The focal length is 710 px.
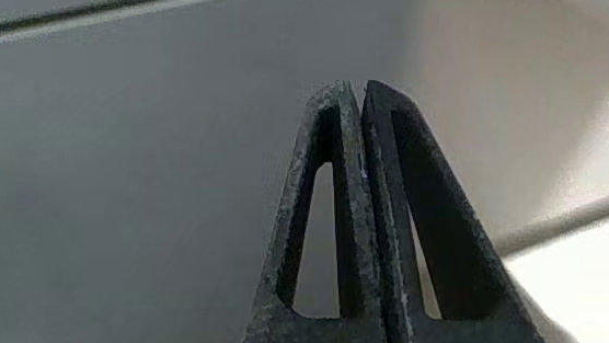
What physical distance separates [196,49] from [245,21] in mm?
56

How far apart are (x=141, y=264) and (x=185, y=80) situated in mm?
252

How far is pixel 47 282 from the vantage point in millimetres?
807

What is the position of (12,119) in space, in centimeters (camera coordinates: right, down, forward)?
(-27.2, -4.9, 66.4)

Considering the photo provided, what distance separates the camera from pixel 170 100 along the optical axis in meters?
0.720

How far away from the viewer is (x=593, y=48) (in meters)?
1.059

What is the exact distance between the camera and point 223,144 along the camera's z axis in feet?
2.572

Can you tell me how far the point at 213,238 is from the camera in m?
0.870

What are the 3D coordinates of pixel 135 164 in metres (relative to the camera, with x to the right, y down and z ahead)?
(-0.178, -0.009, 0.755)

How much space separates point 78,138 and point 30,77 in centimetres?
8.5

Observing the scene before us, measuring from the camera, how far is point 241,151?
0.802m

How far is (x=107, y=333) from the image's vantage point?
903 mm

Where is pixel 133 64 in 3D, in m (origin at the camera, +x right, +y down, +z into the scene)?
(-0.163, -0.104, 0.678)

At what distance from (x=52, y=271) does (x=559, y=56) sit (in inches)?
29.55

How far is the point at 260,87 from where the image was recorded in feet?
2.480

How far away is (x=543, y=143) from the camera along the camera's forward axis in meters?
1.156
